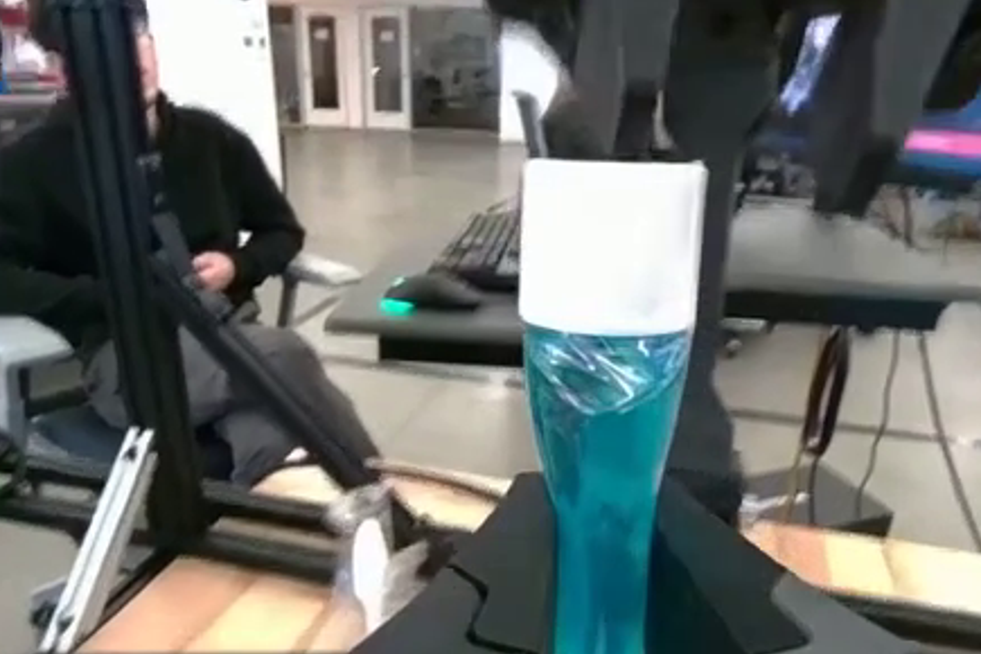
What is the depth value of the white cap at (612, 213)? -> 3.3 in
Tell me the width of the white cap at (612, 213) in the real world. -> 0.8 in
